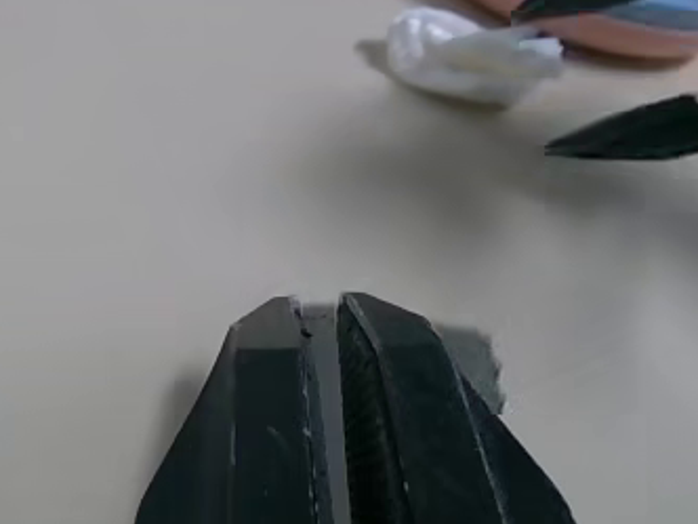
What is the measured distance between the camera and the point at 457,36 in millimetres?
338

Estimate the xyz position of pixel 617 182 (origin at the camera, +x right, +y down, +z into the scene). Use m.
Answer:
(0.098, -0.030, 0.322)

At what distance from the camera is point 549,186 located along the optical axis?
0.308 m

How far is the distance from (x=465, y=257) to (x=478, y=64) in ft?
0.345

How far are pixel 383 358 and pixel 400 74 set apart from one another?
0.905 ft

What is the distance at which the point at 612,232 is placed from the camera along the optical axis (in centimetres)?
29.7

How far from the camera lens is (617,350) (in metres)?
0.253

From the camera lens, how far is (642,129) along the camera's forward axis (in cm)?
28.1

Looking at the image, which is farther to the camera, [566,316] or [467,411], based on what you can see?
[566,316]

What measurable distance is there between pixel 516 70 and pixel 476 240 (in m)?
0.098

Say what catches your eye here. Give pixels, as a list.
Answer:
- pink plate (566, 28)

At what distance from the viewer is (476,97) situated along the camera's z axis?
1.123 ft

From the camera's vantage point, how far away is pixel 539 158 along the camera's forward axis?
0.321 metres

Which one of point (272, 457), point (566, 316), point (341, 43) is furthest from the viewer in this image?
point (341, 43)

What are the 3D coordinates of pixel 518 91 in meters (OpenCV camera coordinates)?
(0.068, -0.069, 0.347)

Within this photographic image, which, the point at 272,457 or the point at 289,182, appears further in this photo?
the point at 289,182

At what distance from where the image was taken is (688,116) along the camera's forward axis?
10.86 inches

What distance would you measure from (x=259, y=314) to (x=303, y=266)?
0.155 m
